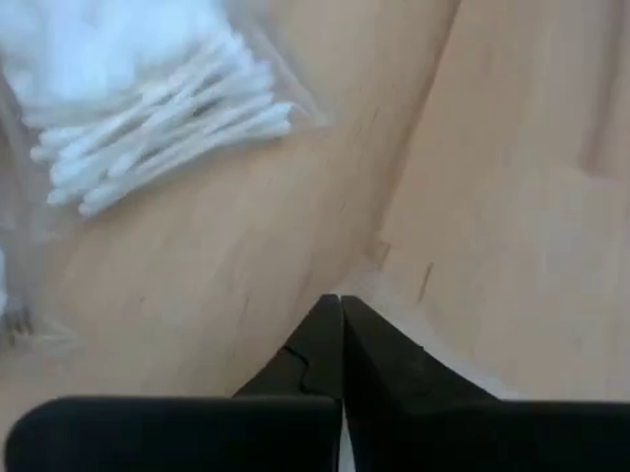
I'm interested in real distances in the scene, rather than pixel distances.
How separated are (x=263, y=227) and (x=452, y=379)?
0.091 m

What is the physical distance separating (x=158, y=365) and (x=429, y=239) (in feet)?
0.326

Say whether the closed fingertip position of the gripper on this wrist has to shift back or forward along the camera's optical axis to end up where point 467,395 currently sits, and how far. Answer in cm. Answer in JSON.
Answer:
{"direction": "back", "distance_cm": 5.0}

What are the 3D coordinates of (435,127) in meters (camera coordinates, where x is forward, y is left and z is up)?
(0.169, -0.047, 0.043)

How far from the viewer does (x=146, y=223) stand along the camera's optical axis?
136mm

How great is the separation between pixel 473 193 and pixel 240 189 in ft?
0.286

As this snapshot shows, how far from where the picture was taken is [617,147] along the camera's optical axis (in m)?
0.184

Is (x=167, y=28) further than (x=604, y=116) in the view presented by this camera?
No

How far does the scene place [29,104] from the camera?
12.3cm

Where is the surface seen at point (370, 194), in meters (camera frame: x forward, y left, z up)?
(0.154, -0.020, 0.015)

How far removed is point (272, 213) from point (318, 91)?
0.054 meters

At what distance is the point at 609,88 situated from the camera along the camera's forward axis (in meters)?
0.194

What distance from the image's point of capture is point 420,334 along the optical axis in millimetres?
141

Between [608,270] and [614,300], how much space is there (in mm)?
12

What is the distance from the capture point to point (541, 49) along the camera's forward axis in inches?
7.63

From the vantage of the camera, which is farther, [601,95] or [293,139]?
[601,95]

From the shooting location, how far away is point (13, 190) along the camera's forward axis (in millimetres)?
131

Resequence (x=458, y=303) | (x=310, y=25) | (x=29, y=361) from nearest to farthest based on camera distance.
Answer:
(x=29, y=361)
(x=458, y=303)
(x=310, y=25)

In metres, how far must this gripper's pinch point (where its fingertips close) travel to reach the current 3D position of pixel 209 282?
0.048

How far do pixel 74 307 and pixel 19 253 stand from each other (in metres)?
0.024

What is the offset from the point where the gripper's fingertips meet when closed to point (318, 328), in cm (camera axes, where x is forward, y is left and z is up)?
(-2.6, 0.7, 0.1)

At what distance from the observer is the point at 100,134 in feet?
0.405

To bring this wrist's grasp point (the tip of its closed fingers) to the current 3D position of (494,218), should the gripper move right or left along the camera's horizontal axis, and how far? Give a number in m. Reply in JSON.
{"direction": "right", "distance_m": 0.059}

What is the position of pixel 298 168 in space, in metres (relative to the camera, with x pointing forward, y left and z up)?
(0.152, 0.006, 0.024)

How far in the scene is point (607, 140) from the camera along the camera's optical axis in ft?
0.604

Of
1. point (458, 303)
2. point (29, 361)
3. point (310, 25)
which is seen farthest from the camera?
point (310, 25)

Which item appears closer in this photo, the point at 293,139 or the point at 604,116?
the point at 293,139
